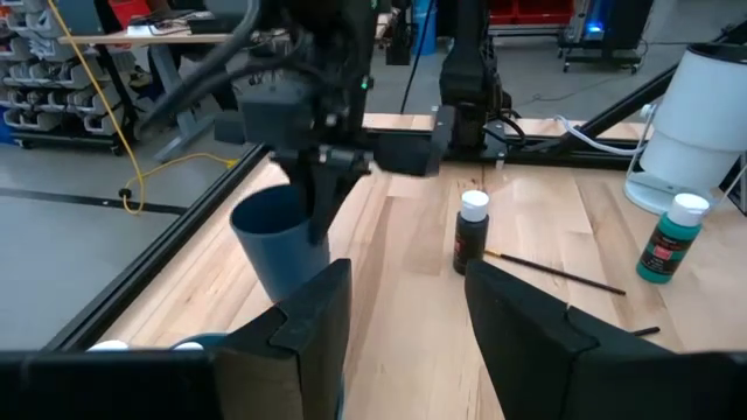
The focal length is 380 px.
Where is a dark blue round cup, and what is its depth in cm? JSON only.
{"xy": [269, 216], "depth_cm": 37.3}
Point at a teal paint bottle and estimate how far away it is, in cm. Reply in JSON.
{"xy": [681, 223], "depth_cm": 36.4}
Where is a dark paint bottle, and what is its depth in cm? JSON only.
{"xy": [473, 219], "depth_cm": 38.5}
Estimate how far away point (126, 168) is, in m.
2.464
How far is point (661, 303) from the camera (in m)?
0.385
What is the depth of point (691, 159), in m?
0.447
